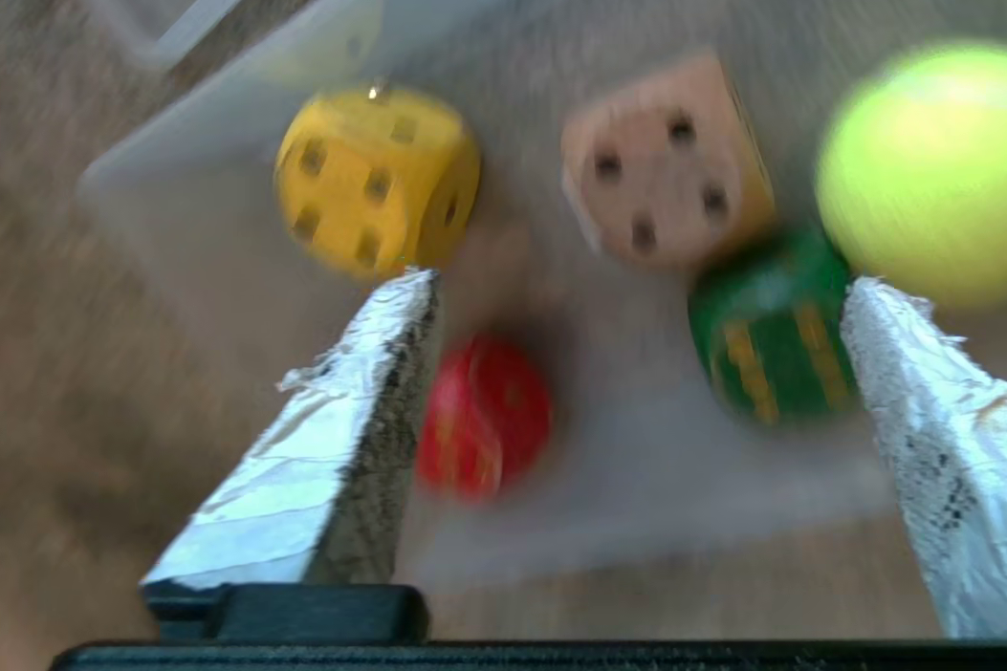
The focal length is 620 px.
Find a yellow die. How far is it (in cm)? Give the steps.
Position in the image: (378, 170)
Edge pixels: (343, 270), (406, 90)
Size in pixels = √((406 - 343)² + (270 - 90)²) = 191 px
True size ≈ 6.6 cm
Distance from the camera = focal length × true size / size in pixels = 620 × 6.6 / 191 = 21.4 cm
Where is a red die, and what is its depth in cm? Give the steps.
Position in the image: (488, 409)
Edge pixels: (466, 499), (509, 344)
Size in pixels = √((509 - 466)² + (499 - 344)²) = 161 px
True size ≈ 6.4 cm
Distance from the camera = focal length × true size / size in pixels = 620 × 6.4 / 161 = 24.6 cm
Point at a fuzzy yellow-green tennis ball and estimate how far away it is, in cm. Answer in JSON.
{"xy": [964, 153], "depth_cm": 15.5}
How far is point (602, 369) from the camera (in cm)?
27.7
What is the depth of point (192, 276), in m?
0.316
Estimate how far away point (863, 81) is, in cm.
19.9
